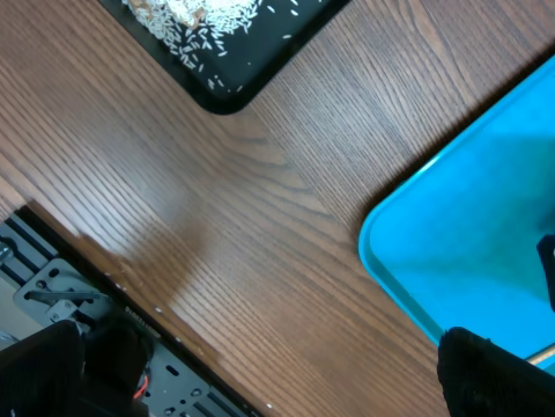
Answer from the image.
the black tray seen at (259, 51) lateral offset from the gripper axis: 0.3 cm left
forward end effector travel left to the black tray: 25.6 cm
